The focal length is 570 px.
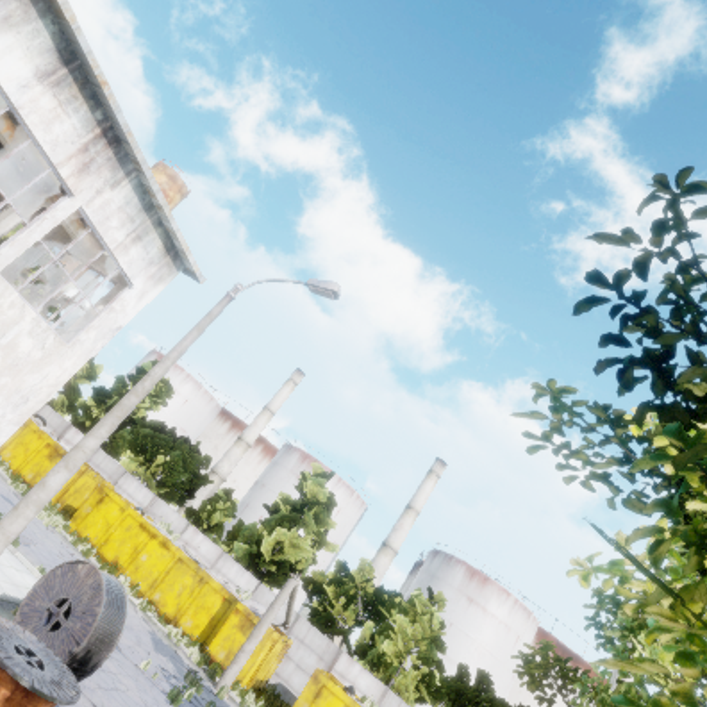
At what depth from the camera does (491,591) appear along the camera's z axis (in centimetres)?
6141

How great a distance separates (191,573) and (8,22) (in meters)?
24.3

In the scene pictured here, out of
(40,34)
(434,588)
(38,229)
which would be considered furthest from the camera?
(434,588)

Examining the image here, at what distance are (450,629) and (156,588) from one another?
40158 mm

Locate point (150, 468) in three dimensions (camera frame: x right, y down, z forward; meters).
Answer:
(-14.21, 7.64, 41.37)

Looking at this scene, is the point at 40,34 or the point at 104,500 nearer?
the point at 40,34

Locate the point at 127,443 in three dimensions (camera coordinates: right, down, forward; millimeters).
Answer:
(-15981, 5961, 41512)

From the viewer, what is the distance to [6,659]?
9.32 m

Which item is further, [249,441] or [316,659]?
[249,441]

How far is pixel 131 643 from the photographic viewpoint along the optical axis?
795 inches

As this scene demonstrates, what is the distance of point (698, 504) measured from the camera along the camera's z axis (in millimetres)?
2656

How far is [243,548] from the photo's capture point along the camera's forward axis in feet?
125

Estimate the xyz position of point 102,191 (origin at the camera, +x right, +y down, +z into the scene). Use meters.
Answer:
(-6.89, -4.53, 15.19)

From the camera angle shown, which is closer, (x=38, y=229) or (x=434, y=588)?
(x=38, y=229)

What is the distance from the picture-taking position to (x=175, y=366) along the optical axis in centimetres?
7722

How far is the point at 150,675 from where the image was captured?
18571 mm

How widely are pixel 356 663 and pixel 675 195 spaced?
114 ft

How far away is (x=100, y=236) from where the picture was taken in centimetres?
1600

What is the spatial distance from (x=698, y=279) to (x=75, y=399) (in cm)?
5020

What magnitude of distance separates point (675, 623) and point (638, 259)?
1.55m

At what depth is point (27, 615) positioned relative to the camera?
41.4ft

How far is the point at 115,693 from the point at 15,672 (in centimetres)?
681

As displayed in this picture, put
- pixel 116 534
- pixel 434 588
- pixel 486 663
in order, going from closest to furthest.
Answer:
pixel 116 534
pixel 486 663
pixel 434 588
